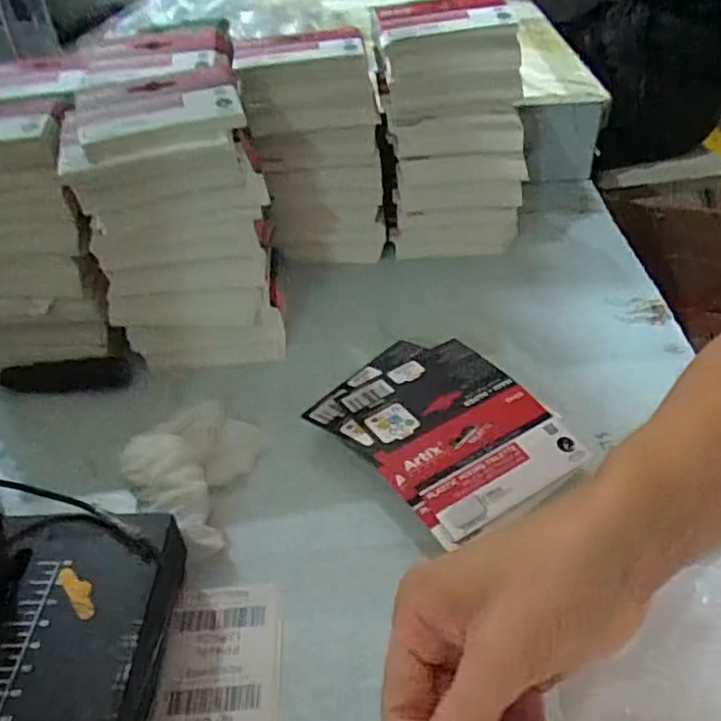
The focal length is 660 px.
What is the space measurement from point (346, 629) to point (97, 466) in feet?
0.622

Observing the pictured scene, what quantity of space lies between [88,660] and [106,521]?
6.8 centimetres

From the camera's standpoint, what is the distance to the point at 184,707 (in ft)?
1.002

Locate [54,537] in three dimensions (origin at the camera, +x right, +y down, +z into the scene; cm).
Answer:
(-15.2, 8.7, 32.5)

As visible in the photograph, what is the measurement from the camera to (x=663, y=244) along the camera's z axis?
833 millimetres

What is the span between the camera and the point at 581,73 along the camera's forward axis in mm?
712

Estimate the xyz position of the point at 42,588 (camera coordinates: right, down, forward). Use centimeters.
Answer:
(-14.7, 10.6, 30.3)

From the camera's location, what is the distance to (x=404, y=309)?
531 mm

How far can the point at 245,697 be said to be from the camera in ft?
1.008

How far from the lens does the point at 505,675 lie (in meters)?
0.208

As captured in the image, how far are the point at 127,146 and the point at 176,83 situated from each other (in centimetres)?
6.7

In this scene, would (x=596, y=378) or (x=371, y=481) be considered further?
(x=596, y=378)

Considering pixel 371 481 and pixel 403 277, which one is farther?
pixel 403 277

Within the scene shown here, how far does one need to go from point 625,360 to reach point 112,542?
0.359m

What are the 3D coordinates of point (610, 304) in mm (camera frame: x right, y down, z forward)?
(201, -45, 528)

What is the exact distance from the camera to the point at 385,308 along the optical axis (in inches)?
21.05

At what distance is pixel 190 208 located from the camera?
420mm

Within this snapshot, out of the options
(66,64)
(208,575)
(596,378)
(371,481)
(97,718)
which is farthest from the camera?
(66,64)

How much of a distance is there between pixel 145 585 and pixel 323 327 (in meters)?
0.260

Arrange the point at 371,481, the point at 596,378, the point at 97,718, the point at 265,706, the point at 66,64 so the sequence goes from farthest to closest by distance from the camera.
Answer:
the point at 66,64
the point at 596,378
the point at 371,481
the point at 265,706
the point at 97,718

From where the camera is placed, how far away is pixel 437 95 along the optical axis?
51.0 cm

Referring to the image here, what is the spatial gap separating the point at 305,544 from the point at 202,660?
0.079m

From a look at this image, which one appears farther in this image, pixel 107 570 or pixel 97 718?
pixel 107 570
